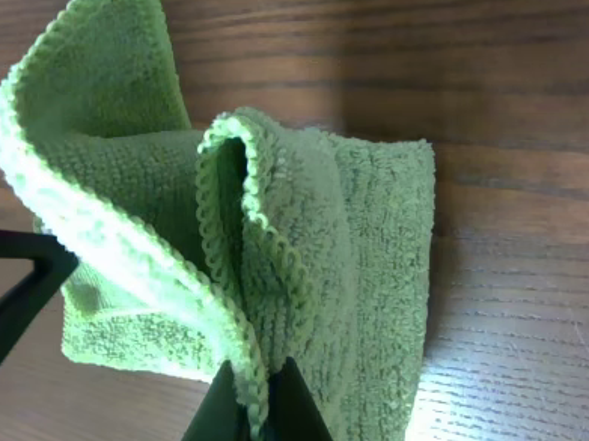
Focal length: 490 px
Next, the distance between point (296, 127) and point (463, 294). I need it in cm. Somewhere around 9 cm.
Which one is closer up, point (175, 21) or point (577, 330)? That would be point (577, 330).
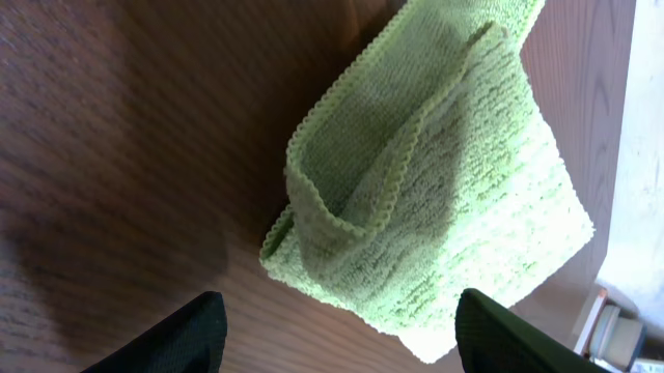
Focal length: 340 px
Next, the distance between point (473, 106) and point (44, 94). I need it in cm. Somewhere around 11 cm.
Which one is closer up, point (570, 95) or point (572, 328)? That would be point (570, 95).
